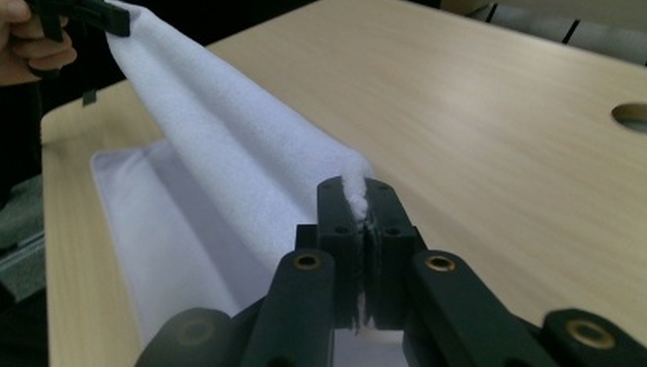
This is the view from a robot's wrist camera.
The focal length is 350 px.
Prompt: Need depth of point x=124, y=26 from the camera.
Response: 295 mm

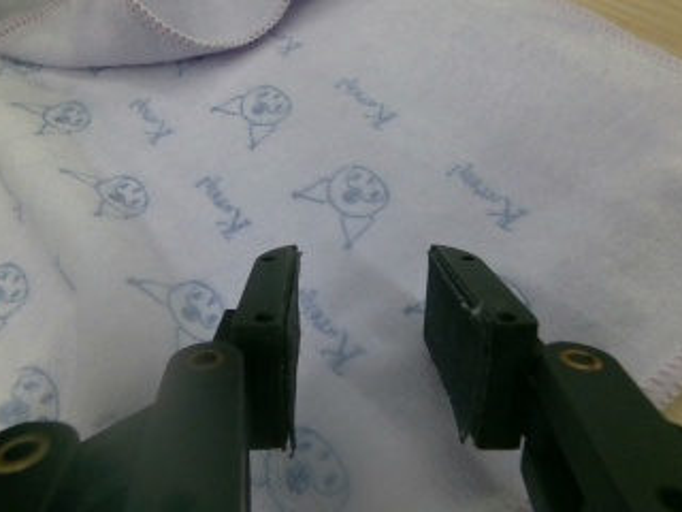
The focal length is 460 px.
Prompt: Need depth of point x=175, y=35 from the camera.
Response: 179 mm

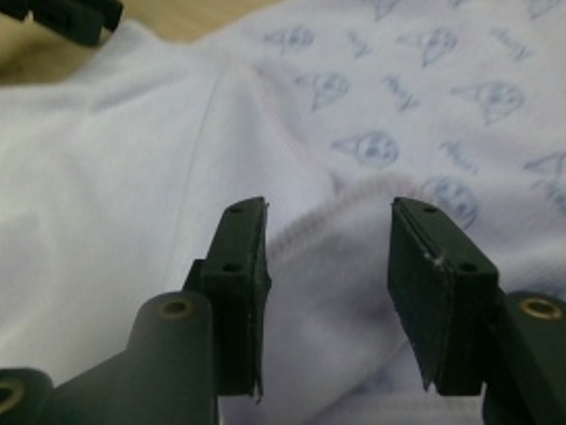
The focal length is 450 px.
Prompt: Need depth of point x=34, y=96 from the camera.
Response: 299 mm

